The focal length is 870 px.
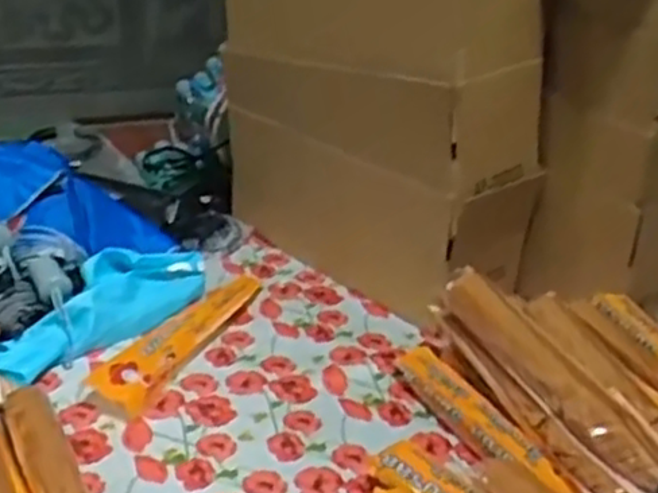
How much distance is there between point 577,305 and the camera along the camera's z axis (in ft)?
3.426

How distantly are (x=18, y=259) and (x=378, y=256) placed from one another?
45.4 centimetres

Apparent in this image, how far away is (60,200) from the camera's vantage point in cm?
115.7

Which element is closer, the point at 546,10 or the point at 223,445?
the point at 223,445

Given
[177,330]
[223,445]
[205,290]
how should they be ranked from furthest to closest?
[205,290]
[177,330]
[223,445]

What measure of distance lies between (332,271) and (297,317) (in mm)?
162

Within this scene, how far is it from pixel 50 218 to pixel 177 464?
43.6cm

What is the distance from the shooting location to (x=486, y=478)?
817 millimetres

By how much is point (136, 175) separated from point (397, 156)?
2.481 feet

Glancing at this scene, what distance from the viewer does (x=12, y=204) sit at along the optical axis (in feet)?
3.555

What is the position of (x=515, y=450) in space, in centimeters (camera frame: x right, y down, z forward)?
(17.8, 19.5, 83.5)

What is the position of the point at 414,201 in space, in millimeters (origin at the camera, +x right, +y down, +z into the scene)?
(104, -55, 1054)

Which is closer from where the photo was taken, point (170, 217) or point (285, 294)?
point (285, 294)

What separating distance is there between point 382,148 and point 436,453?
0.382 meters

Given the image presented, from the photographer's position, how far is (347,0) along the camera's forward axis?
1113 mm

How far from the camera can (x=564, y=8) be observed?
997 millimetres

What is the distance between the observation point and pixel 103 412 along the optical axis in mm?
879

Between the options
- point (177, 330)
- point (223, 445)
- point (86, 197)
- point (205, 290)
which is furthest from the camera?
point (86, 197)

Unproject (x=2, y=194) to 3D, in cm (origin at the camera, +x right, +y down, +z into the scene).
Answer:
(-41.7, -6.6, 109.7)

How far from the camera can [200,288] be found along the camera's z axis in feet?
3.656

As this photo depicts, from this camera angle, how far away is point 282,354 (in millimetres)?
1022

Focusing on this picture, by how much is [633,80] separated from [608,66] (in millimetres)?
38

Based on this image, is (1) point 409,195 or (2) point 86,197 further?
(2) point 86,197
